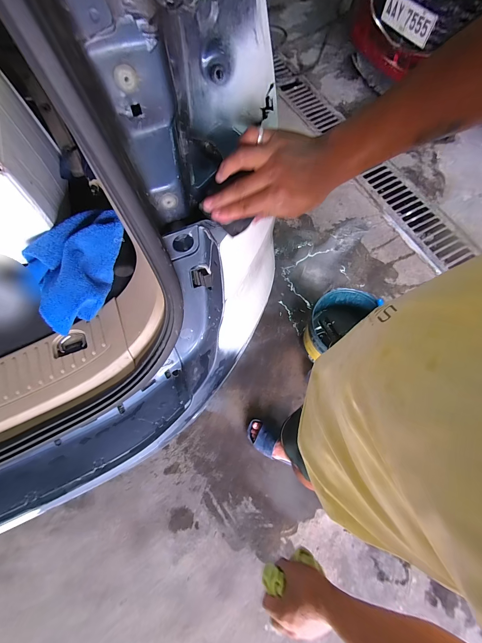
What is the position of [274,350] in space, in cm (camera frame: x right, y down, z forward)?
(17.1, 14.7, 135.0)

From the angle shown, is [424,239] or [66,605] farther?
[424,239]

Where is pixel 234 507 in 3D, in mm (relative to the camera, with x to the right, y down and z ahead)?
(-29, 799, 1146)

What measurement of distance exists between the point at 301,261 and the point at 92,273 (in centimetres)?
126.0

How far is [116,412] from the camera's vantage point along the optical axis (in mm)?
510

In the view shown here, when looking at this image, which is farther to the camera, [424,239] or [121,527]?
[424,239]

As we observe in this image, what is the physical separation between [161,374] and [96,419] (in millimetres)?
140

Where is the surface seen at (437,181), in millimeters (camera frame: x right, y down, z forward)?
(1333, -947, 1803)

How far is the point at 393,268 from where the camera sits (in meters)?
1.55

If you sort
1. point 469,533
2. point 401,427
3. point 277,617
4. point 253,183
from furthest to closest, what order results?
point 277,617, point 253,183, point 401,427, point 469,533

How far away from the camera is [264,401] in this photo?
1.29 metres

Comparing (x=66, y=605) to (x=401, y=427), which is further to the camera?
(x=66, y=605)

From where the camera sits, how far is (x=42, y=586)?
1039mm

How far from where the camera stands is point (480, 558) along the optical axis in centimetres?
14.9

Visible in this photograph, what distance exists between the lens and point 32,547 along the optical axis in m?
1.08

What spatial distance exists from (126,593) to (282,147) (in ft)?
5.11

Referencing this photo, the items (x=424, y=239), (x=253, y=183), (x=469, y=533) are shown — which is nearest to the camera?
(x=469, y=533)

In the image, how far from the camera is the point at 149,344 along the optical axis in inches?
19.46

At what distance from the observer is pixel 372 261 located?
61.71 inches

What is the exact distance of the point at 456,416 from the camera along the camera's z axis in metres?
0.19

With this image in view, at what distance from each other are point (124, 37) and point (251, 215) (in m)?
0.20

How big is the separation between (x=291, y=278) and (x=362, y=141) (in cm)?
120.3

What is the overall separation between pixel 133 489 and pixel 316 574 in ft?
3.10
